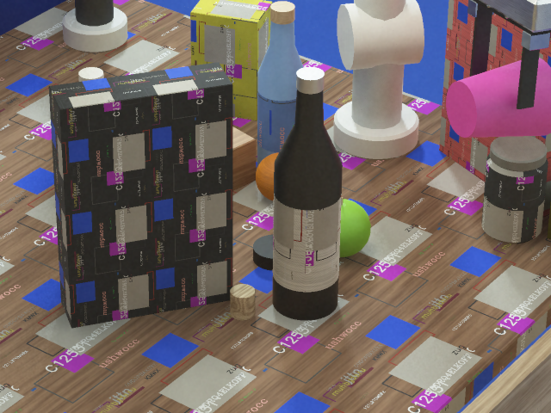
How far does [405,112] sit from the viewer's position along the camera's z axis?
259.9cm

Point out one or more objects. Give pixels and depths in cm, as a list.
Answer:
- bottle (277,82): 244.5 cm
- cup (497,104): 203.8 cm

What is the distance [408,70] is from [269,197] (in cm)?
231.9

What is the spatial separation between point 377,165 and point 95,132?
0.544 meters

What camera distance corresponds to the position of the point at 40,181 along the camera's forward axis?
2508 mm

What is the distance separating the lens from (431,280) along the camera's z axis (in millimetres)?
2331

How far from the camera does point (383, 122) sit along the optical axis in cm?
255.5

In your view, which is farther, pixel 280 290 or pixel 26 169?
pixel 26 169

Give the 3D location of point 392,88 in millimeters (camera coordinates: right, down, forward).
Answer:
(150, -152, 2533)

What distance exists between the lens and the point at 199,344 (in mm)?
2219

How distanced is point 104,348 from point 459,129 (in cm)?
47.5

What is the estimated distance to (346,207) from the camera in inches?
92.22

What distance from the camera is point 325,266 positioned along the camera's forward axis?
222.7 centimetres

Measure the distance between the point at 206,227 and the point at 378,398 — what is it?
0.915 feet

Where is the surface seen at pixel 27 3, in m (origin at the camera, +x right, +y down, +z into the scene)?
(-0.361, -0.295, 2.870)

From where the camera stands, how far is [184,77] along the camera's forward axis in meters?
2.149

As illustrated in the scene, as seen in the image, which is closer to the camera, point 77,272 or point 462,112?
point 462,112

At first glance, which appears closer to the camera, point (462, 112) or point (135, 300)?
point (462, 112)
